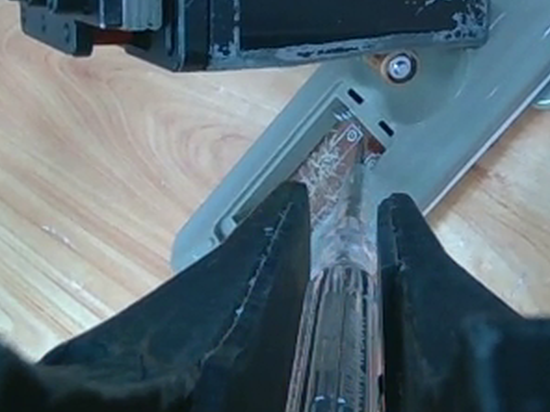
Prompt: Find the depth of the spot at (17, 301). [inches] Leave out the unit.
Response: 11.5

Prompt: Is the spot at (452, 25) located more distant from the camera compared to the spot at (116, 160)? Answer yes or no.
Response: No

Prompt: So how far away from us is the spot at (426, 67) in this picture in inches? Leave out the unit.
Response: 7.7

